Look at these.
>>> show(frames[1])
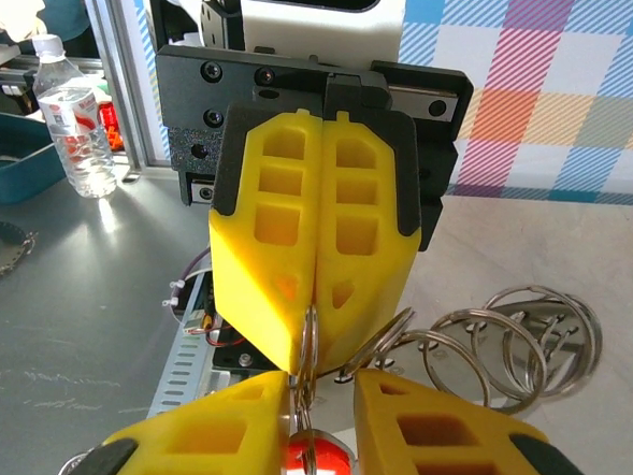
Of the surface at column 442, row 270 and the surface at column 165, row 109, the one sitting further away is the surface at column 442, row 270.
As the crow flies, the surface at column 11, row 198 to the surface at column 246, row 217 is 27 inches.
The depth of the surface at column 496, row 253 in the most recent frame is 23 inches.
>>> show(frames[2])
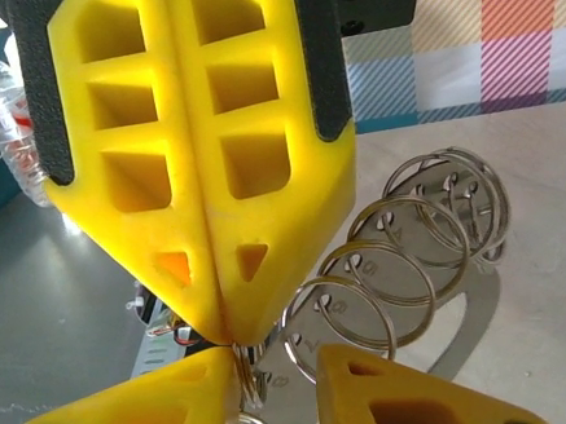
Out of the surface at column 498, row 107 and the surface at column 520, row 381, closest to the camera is the surface at column 520, row 381.
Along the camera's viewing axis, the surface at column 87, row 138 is 3 inches out.
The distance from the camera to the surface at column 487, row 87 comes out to 27 inches.
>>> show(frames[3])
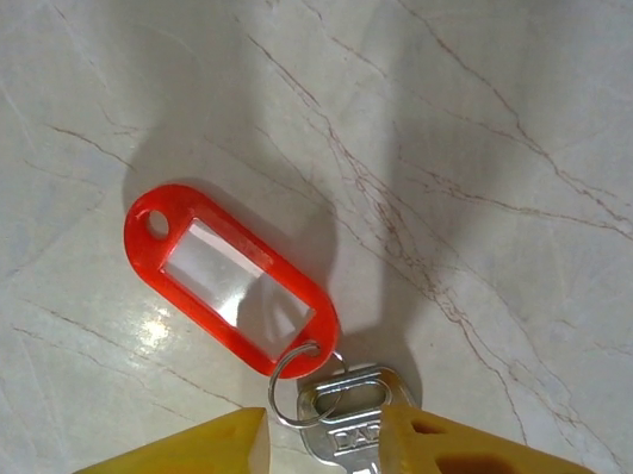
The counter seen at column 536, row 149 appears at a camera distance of 3 inches.
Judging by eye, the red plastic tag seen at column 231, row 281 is 4 inches from the camera.
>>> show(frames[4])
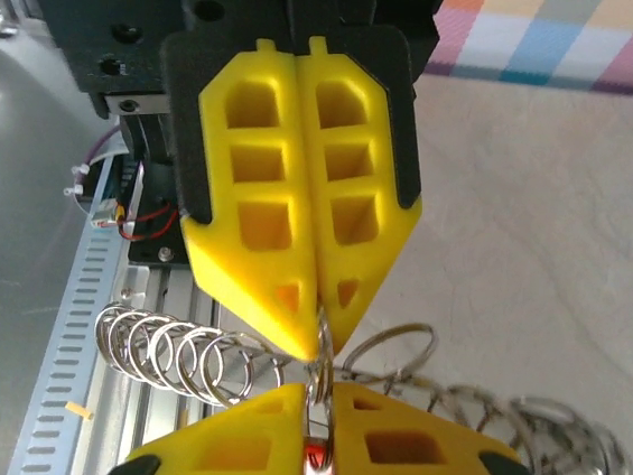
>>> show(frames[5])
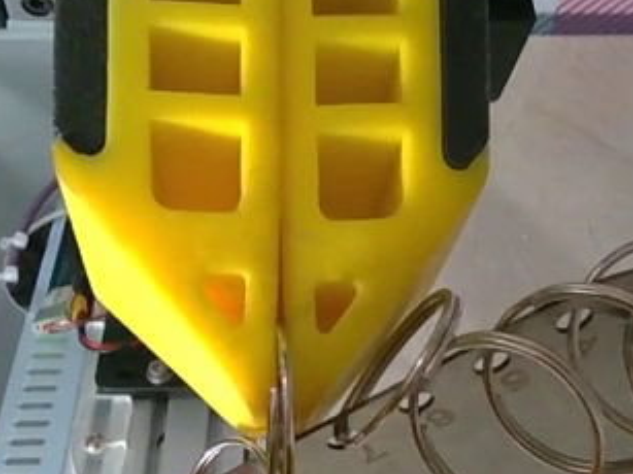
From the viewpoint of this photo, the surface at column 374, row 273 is 4 inches away.
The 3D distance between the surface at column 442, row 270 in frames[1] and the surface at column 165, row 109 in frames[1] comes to 19 inches.
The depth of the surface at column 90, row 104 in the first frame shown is 23 inches.
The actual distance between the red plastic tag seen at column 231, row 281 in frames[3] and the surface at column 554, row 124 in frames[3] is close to 3 inches.
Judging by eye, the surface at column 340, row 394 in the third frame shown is 4 inches from the camera.
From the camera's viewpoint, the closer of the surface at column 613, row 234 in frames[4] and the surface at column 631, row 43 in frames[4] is the surface at column 613, row 234 in frames[4].
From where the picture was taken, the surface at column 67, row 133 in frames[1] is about 23 inches away.
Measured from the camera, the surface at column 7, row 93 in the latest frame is 25 inches away.
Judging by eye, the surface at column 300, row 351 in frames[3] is 4 inches from the camera.
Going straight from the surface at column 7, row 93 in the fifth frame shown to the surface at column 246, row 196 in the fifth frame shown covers 23 inches.
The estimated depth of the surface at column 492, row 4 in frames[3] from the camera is 3 inches.
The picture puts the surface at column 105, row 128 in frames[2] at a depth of 3 inches.
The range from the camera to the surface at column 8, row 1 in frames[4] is 23 inches.
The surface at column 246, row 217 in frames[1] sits 4 inches from the camera.
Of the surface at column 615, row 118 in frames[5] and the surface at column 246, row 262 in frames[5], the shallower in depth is the surface at column 246, row 262 in frames[5].
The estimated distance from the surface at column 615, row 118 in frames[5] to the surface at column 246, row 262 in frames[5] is 23 inches.
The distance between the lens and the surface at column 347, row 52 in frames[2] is 26 inches.
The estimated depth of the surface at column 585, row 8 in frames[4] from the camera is 26 inches.
